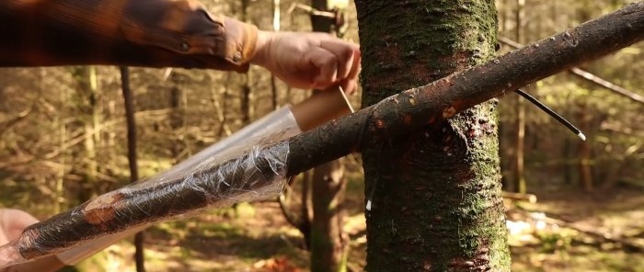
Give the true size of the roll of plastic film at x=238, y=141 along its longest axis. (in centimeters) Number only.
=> 36.8
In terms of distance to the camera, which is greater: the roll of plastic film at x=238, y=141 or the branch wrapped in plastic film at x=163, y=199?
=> roll of plastic film
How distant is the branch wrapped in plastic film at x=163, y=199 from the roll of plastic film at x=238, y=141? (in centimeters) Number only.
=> 17.8
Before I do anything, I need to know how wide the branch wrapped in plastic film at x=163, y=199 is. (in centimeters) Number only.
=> 3.8
